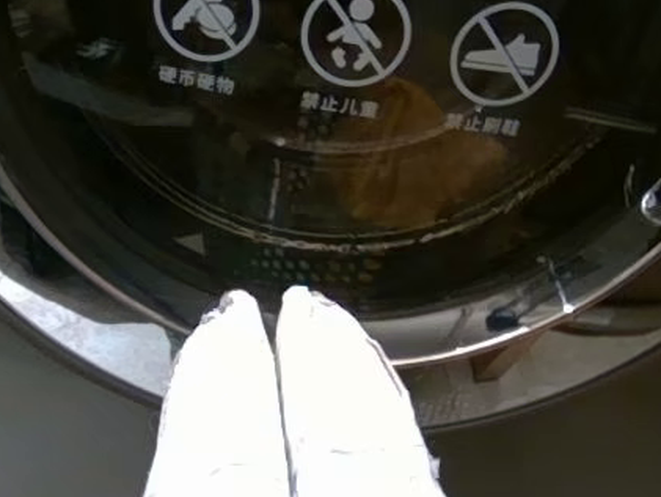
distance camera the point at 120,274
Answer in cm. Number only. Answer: 59.5
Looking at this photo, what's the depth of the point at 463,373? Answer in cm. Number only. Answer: 63.0
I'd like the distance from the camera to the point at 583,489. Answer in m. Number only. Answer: 0.721
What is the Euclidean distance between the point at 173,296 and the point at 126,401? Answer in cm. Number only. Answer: 10.0
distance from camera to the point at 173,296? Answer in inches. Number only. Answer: 23.8
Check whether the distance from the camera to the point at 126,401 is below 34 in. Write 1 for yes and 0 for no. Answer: 1
